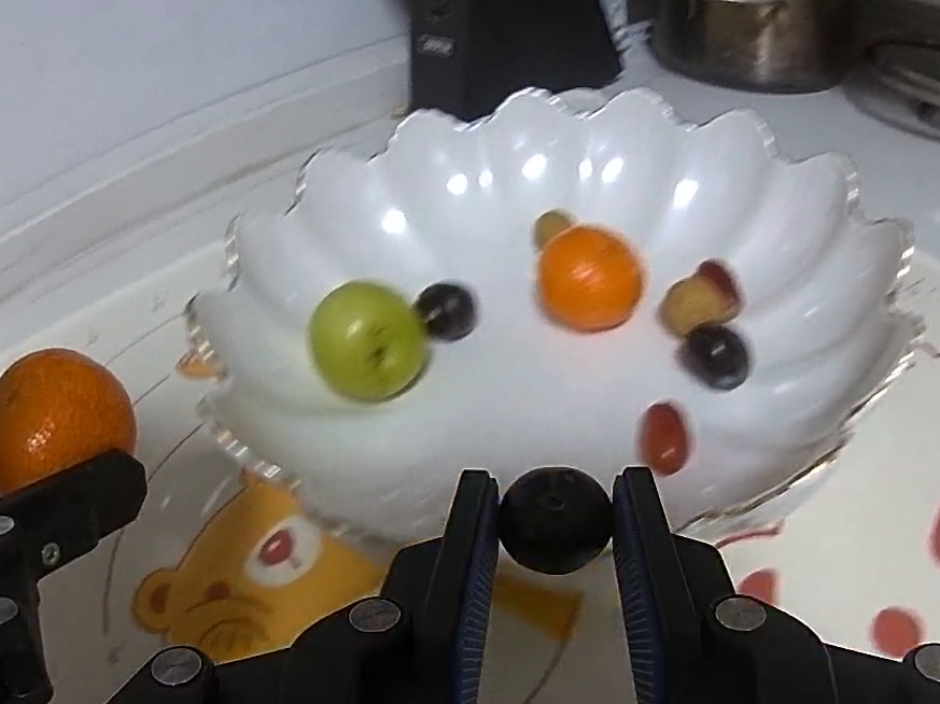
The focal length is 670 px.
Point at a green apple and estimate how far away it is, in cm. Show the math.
Location: (367, 334)
Edges: (333, 291), (401, 392)
Size in pixels = √((401 − 333)² + (392 − 291)²) = 122 px
Real size ≈ 4.9 cm
Depth = focal length × real size / size in pixels = 670 × 4.9 / 122 = 26.9 cm
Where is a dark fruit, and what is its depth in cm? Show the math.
Location: (552, 518)
Edges: (555, 467), (555, 574)
Size in pixels = 574 − 467 = 107 px
Real size ≈ 1.9 cm
Depth = focal length × real size / size in pixels = 670 × 1.9 / 107 = 11.9 cm
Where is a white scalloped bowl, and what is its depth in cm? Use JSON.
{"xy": [517, 397], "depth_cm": 27.3}
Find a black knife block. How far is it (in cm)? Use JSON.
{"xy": [517, 18], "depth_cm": 45.7}
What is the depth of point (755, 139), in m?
0.320
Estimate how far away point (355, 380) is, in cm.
25.4
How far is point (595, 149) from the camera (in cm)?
35.6
